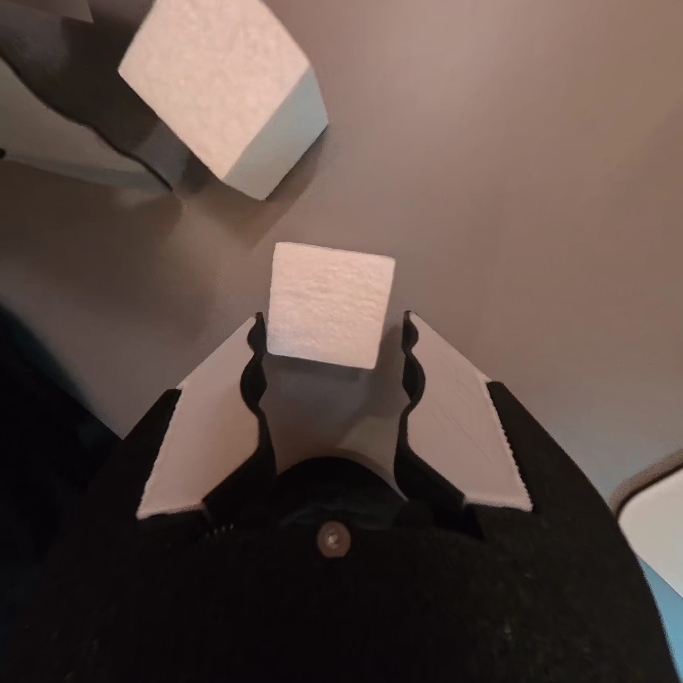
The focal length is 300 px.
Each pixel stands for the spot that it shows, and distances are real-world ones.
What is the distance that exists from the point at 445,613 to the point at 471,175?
0.168 meters

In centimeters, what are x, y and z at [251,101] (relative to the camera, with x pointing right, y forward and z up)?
(-3.2, 10.6, 8.3)

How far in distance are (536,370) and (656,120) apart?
124 millimetres

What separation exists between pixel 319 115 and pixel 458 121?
0.066m

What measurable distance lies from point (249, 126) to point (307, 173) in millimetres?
51

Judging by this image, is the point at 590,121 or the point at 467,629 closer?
the point at 467,629

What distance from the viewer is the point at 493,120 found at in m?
0.143

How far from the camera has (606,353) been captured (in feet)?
0.559

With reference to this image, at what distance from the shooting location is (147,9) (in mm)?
140

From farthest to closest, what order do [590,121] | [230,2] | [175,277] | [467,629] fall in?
[175,277]
[590,121]
[230,2]
[467,629]

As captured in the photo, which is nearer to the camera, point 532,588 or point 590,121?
point 532,588

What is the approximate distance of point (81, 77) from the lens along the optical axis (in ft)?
0.493

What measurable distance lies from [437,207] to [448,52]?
63mm

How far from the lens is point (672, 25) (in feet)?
0.420

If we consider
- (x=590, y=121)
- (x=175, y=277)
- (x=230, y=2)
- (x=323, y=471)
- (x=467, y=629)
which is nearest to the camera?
(x=467, y=629)

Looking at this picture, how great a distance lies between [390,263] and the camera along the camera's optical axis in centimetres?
12.5

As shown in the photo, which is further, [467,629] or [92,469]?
[92,469]

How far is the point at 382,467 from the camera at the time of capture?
20.6cm

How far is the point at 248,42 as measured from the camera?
100mm

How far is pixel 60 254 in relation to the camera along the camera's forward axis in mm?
179

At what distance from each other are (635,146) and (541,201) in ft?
0.138

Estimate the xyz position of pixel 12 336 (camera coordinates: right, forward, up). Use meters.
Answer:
(-0.221, 0.199, 0.003)

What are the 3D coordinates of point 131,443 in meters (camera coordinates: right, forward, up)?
(-0.051, 0.072, -0.024)
